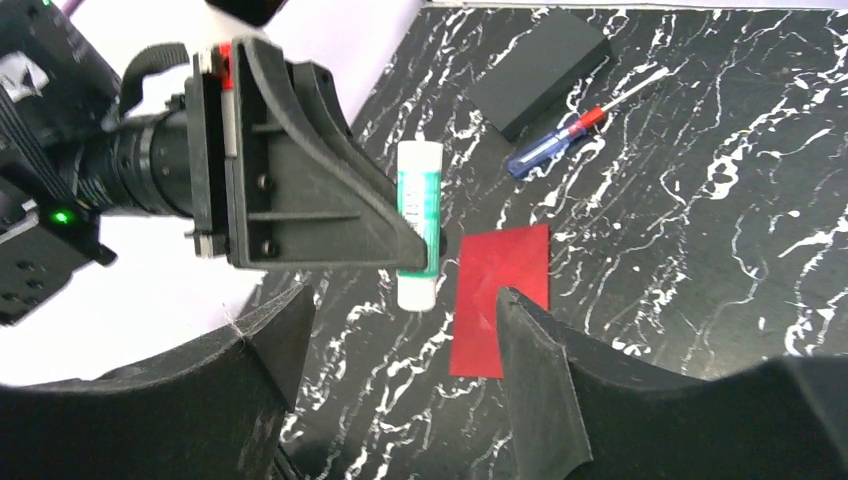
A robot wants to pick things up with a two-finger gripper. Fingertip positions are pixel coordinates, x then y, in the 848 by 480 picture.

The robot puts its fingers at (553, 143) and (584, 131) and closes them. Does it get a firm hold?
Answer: No

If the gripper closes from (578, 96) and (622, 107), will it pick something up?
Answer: No

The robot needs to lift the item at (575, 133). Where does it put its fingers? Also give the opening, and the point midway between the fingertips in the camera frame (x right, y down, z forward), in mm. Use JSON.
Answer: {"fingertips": [[551, 123], [574, 157]], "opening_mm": 60, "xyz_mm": [159, -120, 496]}

